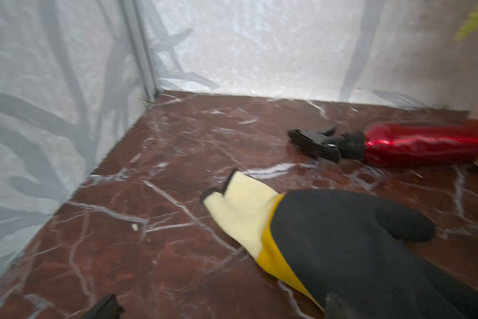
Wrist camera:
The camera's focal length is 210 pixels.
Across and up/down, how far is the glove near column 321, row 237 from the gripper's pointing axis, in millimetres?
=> right 80, down 20
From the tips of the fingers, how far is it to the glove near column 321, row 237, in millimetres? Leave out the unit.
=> 106
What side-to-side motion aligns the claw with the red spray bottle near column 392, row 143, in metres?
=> right 0.190
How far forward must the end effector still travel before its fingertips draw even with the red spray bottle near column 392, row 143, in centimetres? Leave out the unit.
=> 16.2
